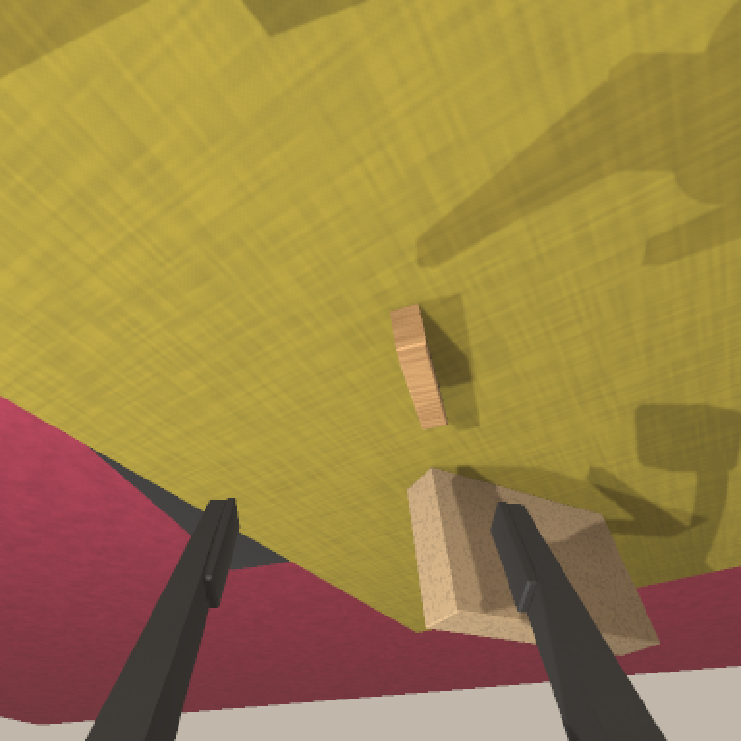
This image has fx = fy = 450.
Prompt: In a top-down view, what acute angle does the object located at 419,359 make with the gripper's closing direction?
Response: 72 degrees

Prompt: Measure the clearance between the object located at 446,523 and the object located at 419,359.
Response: 6.8 cm

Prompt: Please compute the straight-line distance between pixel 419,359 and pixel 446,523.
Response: 11.4 cm

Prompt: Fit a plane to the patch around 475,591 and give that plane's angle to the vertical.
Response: 0 degrees

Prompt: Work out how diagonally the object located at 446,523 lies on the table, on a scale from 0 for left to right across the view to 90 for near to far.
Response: 28 degrees

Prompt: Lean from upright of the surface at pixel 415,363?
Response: 90 degrees

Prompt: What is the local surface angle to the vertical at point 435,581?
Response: 0 degrees

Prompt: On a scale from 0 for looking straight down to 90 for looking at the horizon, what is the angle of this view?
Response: 45 degrees

